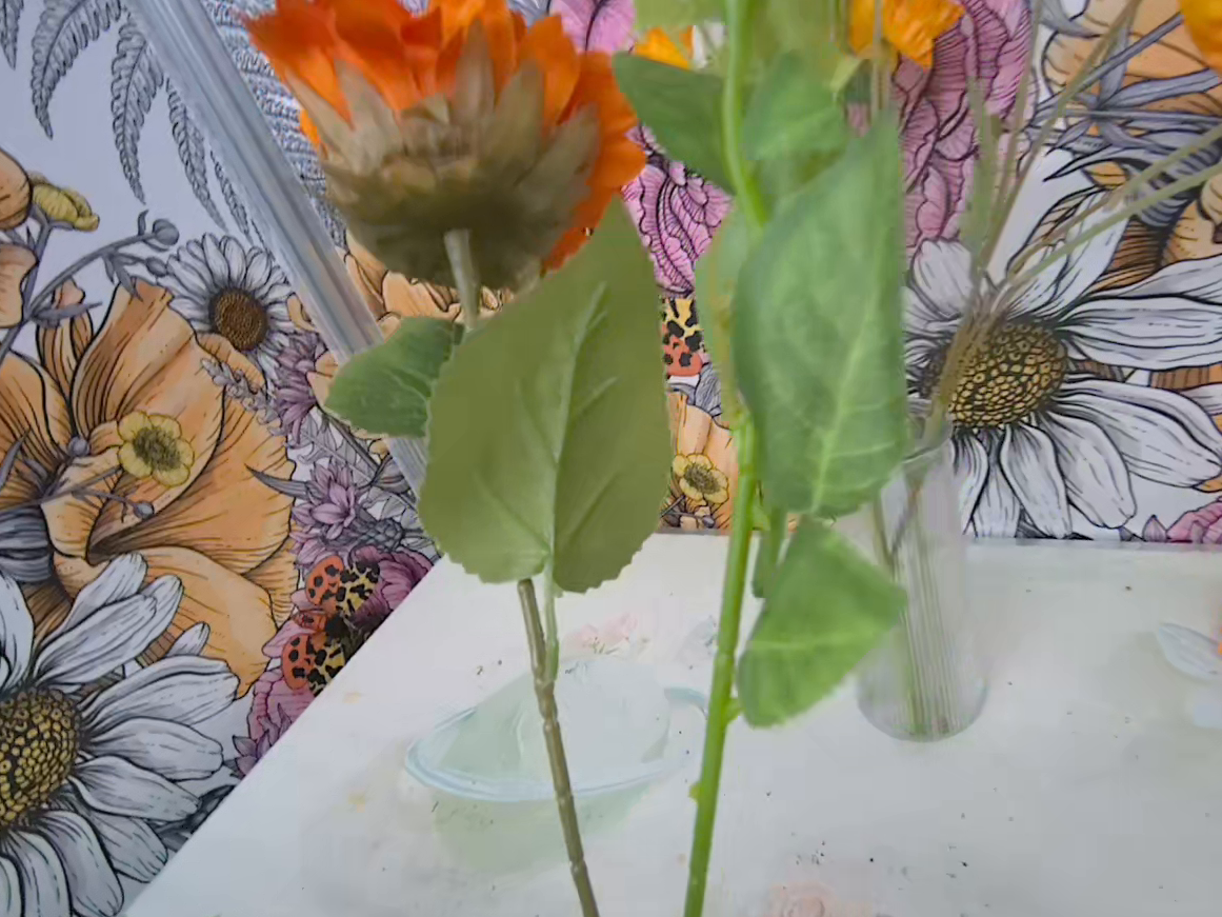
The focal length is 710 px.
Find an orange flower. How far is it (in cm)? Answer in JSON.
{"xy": [468, 124], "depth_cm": 16.1}
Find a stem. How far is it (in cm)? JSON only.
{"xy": [749, 480], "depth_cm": 13.0}
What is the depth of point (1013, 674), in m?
0.486
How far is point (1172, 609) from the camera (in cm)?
48.7
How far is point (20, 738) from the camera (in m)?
0.542
